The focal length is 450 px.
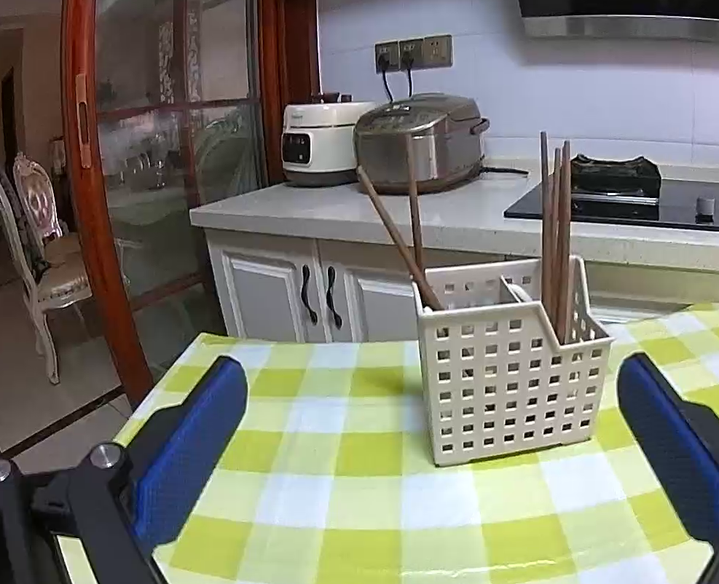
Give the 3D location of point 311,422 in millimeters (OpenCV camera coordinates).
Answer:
(-50, 129, 430)

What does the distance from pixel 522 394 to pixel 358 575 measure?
0.593ft

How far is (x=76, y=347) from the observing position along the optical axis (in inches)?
86.81

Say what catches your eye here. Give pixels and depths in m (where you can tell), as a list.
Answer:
- cream perforated utensil basket (508,381): 0.314 m
- green-and-white checked tablecloth (406,542): 0.286 m
- glass sliding door (158,105)
- black gas hob (712,207): 0.539 m
- counter (362,207)

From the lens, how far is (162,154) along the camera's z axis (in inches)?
44.85

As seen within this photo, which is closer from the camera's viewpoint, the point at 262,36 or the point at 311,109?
the point at 311,109

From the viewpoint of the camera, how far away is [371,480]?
0.350m

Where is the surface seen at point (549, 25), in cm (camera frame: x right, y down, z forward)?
(44.7, -64.3, 88.1)

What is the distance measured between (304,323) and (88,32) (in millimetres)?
883

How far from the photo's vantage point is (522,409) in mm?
325

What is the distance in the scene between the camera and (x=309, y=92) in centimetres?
141.1

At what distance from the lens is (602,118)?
0.976 metres

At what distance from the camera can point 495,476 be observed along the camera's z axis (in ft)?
1.089

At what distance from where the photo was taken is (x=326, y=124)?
1.097m

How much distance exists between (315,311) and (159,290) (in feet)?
1.769

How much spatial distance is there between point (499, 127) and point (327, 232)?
2.099 feet

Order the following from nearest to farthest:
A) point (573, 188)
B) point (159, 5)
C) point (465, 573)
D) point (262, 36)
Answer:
point (465, 573), point (573, 188), point (159, 5), point (262, 36)

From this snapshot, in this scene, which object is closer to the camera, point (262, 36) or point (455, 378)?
point (455, 378)
